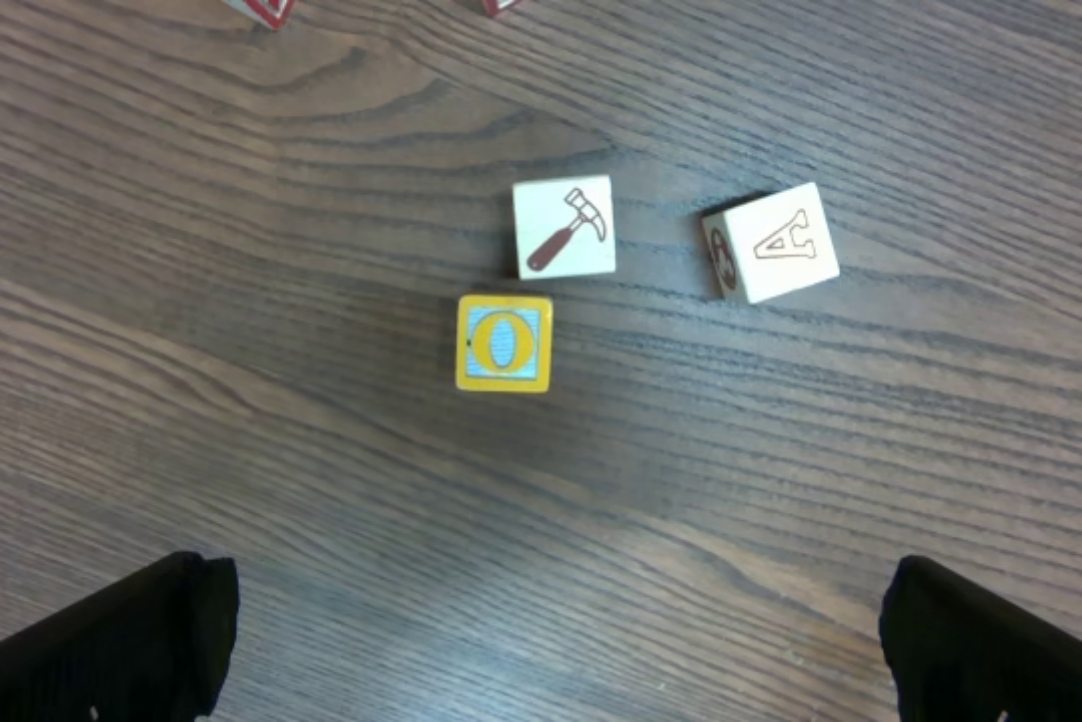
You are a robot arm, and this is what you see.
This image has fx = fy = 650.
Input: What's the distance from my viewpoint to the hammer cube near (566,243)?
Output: 201 millimetres
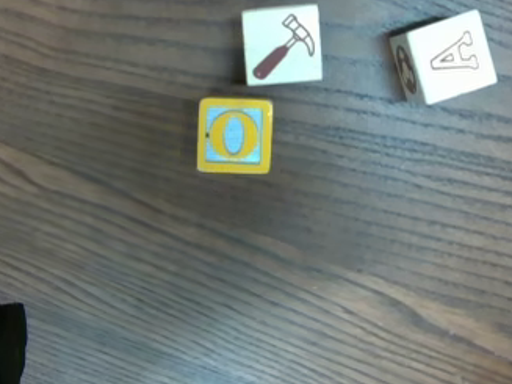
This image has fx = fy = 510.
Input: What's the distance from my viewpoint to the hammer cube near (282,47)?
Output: 200 millimetres
